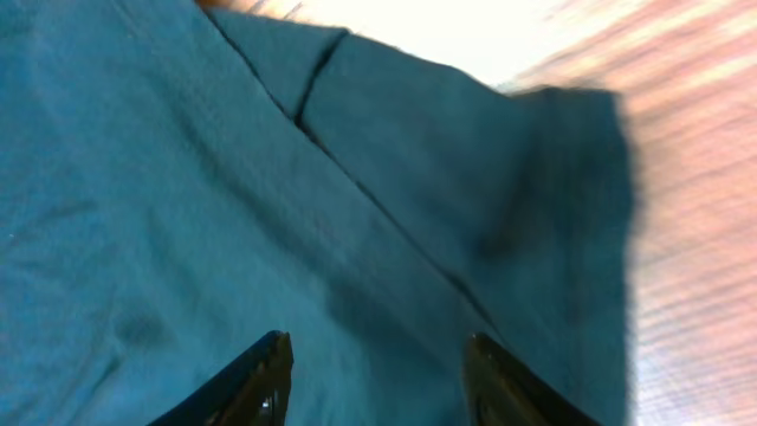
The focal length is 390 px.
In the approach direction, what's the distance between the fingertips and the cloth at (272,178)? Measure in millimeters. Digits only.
63
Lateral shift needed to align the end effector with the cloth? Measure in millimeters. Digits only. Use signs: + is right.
-39
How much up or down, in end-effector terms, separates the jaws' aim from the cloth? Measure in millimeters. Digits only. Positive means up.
23
